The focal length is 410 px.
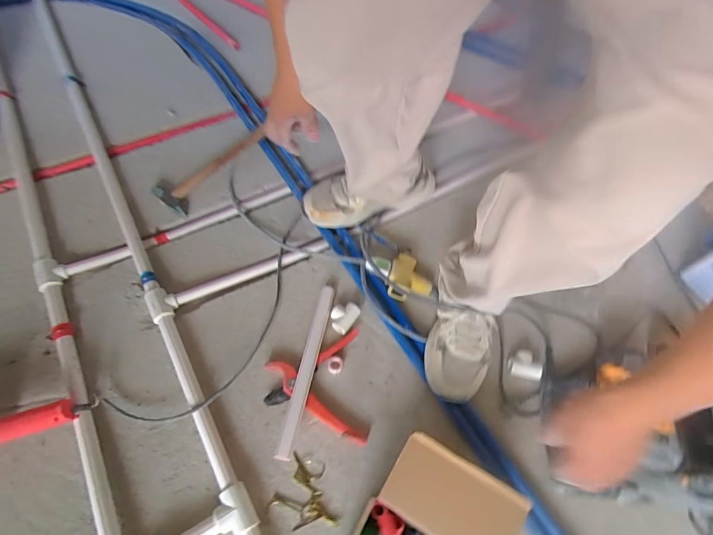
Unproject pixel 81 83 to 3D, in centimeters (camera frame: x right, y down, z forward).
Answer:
(-71.7, -47.8, 107.6)

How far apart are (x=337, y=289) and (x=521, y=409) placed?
1.299ft

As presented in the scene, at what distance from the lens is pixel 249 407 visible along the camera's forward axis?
692 mm

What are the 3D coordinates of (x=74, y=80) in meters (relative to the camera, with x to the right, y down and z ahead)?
(-0.732, -0.486, 1.075)

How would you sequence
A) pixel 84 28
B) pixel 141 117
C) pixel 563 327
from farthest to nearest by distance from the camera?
pixel 84 28, pixel 141 117, pixel 563 327

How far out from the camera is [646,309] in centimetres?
83.6

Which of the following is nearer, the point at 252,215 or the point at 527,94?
the point at 252,215

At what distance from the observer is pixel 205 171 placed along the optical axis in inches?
36.65

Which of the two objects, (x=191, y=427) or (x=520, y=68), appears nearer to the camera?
(x=191, y=427)

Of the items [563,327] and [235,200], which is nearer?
[563,327]

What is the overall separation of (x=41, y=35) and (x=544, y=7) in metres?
1.32

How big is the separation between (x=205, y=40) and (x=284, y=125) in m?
0.78

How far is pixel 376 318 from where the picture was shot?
0.79 m

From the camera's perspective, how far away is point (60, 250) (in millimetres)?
813

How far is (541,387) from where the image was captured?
28.98 inches

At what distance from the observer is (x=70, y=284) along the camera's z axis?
0.79 meters

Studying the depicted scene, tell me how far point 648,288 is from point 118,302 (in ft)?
3.50

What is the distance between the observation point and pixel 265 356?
74.2 cm

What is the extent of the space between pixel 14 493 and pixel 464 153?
1.13m

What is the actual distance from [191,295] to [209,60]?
74.4 centimetres

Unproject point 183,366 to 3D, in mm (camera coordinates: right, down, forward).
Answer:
(-291, 167, 695)

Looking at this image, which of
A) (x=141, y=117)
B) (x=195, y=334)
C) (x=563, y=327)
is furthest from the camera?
(x=141, y=117)

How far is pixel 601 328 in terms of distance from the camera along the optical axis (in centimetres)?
82.8
